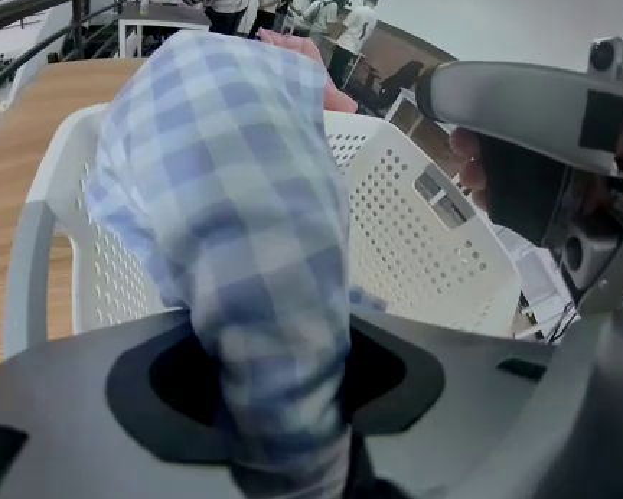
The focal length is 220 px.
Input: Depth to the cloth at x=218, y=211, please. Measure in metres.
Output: 0.064 m
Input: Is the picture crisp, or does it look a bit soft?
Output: It looks a bit soft, with blurred fine detail in both the foreground and the background.
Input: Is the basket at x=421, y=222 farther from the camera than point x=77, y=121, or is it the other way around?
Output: the basket at x=421, y=222
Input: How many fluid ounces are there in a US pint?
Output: There are 16 US fluid ounces in a US pint.
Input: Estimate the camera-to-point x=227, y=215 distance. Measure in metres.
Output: 0.064 m
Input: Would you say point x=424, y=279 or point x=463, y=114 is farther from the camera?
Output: point x=424, y=279
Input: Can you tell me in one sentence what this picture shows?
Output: A wrist or gripper camera looks past a bunched blue and white checked cloth at a white perforated plastic basket on a wooden surface, with a hand and another gripper-like device nearby and people in the background.
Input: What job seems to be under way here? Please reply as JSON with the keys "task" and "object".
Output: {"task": "moving a piece of fabric into or out of a basket", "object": "checked cloth"}
